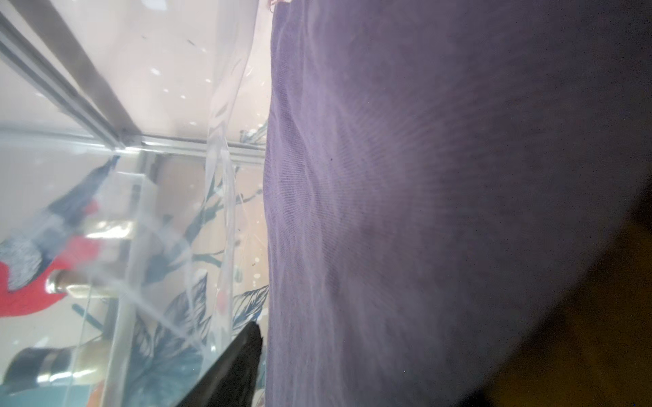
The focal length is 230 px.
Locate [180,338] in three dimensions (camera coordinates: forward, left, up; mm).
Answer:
(520, 334, -293)

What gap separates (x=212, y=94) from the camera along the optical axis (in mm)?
455

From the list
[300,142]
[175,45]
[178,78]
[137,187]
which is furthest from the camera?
[137,187]

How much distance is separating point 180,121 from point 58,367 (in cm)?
46.9

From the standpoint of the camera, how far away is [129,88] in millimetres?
436

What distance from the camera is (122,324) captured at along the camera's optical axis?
0.418 meters

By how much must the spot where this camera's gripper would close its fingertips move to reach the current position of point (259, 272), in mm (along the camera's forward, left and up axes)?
(505, 177, -123)

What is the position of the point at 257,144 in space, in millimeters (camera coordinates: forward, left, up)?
(620, 188, 142)

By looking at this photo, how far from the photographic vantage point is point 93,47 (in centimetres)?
36.1

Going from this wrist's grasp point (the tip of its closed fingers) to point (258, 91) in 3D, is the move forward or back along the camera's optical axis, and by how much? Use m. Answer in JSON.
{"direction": "forward", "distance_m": 0.351}

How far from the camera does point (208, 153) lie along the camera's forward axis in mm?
605

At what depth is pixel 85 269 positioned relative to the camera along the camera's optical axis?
1.364ft

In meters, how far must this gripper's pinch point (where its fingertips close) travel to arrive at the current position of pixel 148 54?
0.490

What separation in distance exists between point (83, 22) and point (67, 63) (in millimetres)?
74

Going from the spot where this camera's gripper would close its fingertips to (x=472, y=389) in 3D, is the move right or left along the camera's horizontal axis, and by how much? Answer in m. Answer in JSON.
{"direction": "right", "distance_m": 0.034}

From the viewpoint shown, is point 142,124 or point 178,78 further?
point 142,124

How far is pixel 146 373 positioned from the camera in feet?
1.605

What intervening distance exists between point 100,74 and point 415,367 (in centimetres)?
60.0

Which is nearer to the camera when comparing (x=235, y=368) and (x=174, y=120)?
(x=235, y=368)

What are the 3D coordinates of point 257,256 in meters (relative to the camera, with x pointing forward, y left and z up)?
(0.608, 0.185, -0.137)

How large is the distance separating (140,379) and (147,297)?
15.4 centimetres

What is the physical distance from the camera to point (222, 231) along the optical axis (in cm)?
59.4

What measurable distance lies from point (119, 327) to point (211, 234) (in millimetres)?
231

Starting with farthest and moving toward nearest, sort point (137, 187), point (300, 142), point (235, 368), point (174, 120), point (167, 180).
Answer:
point (167, 180), point (174, 120), point (137, 187), point (300, 142), point (235, 368)

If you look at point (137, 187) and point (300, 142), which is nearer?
point (300, 142)

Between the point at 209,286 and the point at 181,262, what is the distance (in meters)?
0.085

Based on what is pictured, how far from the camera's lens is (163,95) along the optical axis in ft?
1.492
